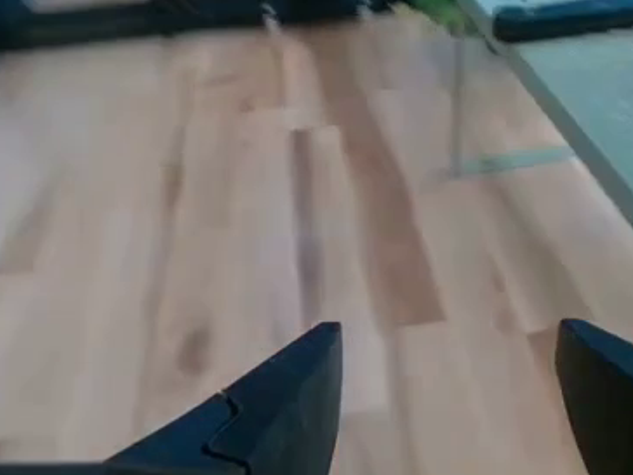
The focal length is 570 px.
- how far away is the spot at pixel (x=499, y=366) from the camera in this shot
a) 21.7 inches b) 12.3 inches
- b)
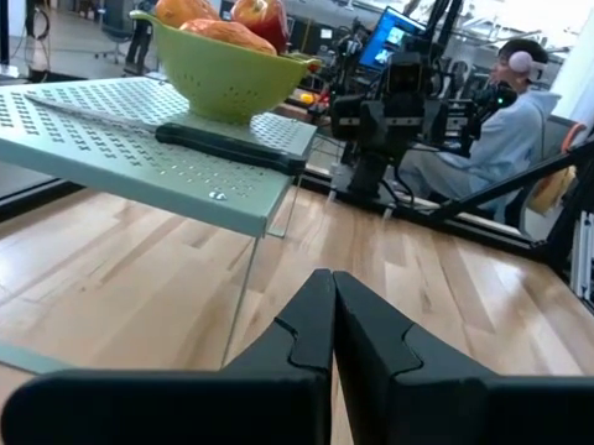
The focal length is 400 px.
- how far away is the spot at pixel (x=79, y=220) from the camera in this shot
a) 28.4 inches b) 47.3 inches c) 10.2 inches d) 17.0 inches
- d)
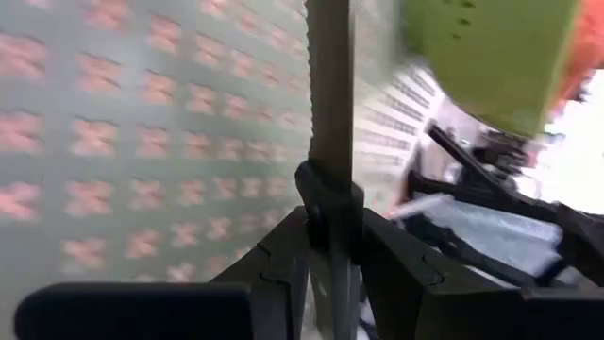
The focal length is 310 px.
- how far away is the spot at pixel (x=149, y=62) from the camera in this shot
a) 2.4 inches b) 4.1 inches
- a)
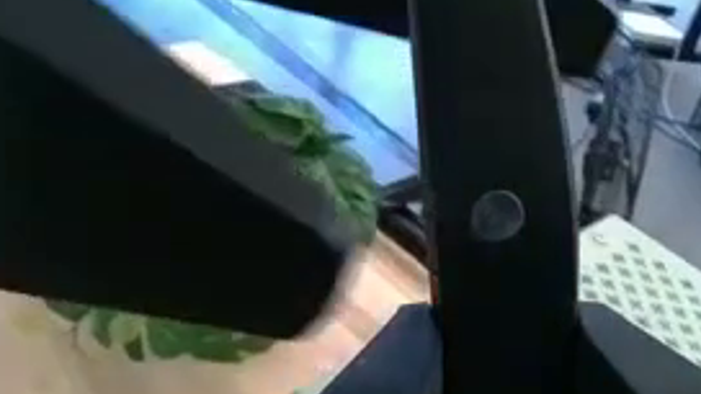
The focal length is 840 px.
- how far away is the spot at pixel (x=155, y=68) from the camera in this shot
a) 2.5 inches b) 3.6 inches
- a)
